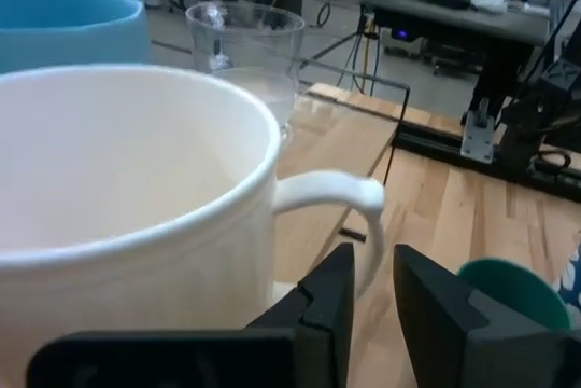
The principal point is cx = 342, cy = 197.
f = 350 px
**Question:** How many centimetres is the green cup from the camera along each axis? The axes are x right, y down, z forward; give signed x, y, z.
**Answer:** [11.8, 6.0, 27.1]

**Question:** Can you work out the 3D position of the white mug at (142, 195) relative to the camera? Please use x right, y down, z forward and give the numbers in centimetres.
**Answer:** [-8.0, -0.1, 13.7]

